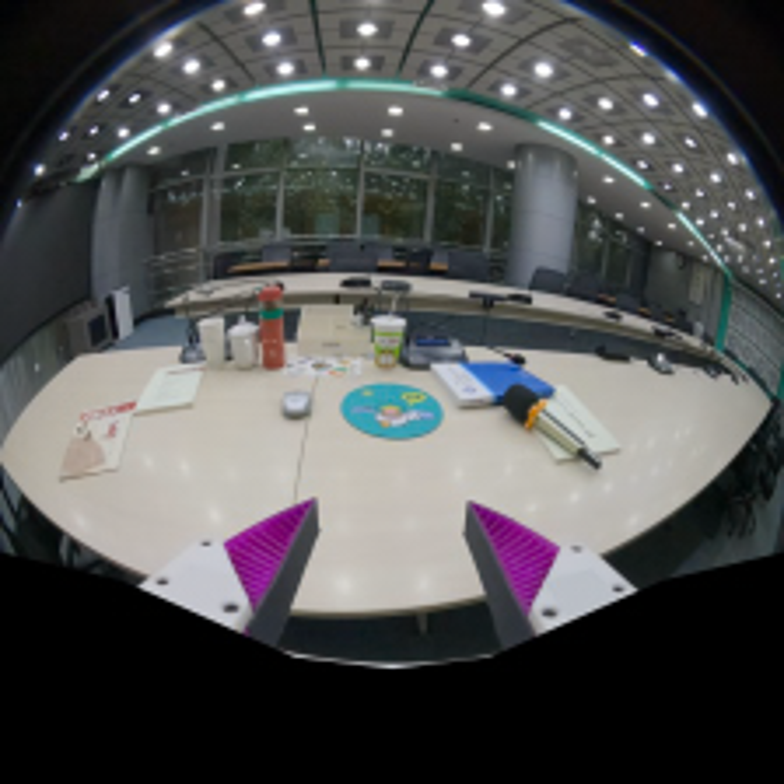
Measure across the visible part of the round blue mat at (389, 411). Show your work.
True size ≈ 22.0 cm
Edge pixels: (341, 411), (442, 411)
Size in pixels = 442 - 341 = 101 px
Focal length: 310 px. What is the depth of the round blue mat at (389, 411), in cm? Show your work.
Distance from the camera = focal length × true size / size in pixels = 310 × 22.0 / 101 = 67.5 cm
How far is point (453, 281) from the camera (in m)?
2.647
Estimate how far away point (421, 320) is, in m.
2.281
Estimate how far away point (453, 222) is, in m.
5.152
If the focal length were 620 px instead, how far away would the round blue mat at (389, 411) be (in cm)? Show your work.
Distance from the camera = focal length × true size / size in pixels = 620 × 22.0 / 101 = 135.0 cm
